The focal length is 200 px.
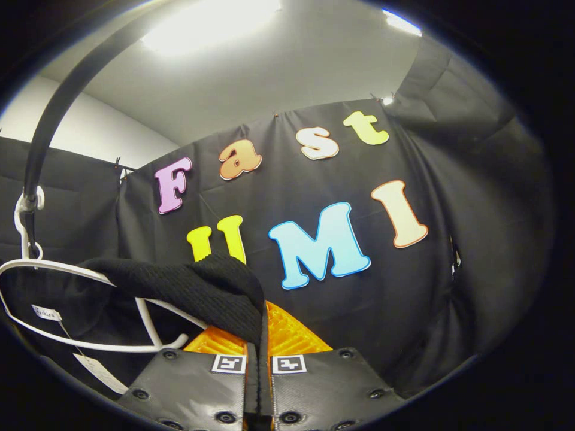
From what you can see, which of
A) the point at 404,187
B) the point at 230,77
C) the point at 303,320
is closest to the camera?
the point at 303,320

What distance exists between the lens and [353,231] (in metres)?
0.68

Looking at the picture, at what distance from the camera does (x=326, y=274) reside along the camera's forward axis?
636 millimetres

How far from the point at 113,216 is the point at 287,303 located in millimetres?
1159

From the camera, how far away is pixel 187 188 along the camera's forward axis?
91.0 centimetres

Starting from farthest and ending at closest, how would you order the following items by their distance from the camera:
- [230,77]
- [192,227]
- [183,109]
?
[183,109]
[230,77]
[192,227]

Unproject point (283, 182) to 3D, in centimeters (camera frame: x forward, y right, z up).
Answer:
(82.0, -1.7, 16.0)

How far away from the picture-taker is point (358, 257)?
24.89 inches

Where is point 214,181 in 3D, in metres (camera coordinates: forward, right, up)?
(0.896, -0.362, 0.199)

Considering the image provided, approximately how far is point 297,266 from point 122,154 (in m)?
2.61

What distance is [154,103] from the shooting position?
1.58 metres

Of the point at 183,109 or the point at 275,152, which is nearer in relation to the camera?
the point at 275,152

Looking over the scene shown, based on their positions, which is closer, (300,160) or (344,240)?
(344,240)

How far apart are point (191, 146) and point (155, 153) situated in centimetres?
181.9

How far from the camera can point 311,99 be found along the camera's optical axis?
217.1cm

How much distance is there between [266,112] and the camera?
7.626 ft

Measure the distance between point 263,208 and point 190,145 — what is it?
0.72 meters

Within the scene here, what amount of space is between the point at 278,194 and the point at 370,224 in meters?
0.40

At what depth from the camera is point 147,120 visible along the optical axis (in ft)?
5.96

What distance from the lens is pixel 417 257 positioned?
22.96 inches

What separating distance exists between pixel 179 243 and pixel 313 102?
8.446ft

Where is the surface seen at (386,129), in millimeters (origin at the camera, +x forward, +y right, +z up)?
(836, 554, 521)
